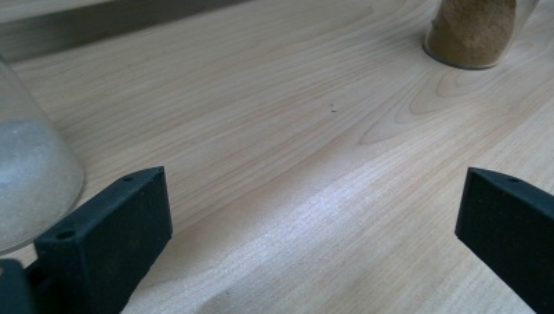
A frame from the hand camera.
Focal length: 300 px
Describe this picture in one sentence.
A light wooden surface is seen between two dark gripper fingers, with a clear container of white grainy material on the left and one of brown material at the top right.

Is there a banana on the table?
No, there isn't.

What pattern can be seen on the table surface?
Wavy wood grain

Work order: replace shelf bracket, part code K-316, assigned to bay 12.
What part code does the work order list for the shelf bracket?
The part code listed is K-316.

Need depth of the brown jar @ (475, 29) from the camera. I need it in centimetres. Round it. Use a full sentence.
In this image, the depth of the brown jar @ (475, 29) is roughly 16 cm.

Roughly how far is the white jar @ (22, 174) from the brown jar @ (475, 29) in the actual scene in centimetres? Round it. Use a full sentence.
The vector from the white jar @ (22, 174) to the brown jar @ (475, 29) has a length of 21 cm.

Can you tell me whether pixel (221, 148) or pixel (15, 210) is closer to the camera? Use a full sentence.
Of pixel (15, 210) and pixel (221, 148), the one nearer the lens is pixel (15, 210).

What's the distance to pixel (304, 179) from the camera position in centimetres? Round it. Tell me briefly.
Pixel (304, 179) has a depth from the camera of 12 cm.

